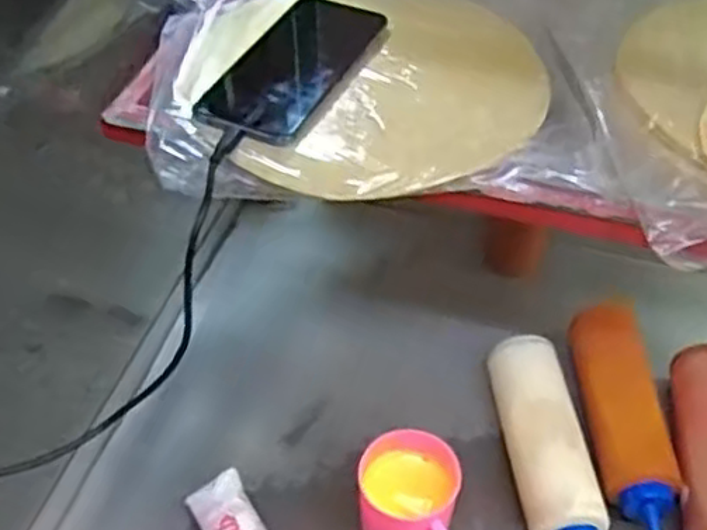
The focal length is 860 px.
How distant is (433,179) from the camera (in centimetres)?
54.9

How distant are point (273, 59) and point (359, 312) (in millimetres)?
252

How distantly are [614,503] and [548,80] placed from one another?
326 millimetres

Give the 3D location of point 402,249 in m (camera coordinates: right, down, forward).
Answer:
(0.049, -0.015, 0.849)

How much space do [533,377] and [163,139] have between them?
34.5 cm

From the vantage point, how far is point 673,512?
25.74 inches

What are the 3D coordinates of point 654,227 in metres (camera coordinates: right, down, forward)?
(0.179, -0.023, 0.502)

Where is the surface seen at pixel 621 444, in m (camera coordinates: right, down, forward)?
(0.217, 0.145, 0.682)

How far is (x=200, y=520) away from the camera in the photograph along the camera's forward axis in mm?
656

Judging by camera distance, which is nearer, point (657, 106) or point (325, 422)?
point (657, 106)

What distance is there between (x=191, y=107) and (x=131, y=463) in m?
0.305

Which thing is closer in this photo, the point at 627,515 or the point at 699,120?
the point at 699,120

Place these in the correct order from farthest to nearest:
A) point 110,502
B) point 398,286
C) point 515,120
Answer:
point 398,286, point 110,502, point 515,120

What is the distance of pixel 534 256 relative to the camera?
33.82 inches

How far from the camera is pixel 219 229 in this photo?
89.9cm

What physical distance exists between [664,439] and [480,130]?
0.973 ft

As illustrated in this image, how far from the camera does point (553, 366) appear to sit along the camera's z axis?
0.705 m

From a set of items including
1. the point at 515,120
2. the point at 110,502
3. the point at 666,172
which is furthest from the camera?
the point at 110,502

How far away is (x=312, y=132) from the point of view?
1.889 ft

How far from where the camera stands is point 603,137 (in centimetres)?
55.4

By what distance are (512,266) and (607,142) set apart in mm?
319

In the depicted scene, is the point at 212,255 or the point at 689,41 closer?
the point at 689,41

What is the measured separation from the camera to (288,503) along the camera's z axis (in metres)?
0.689
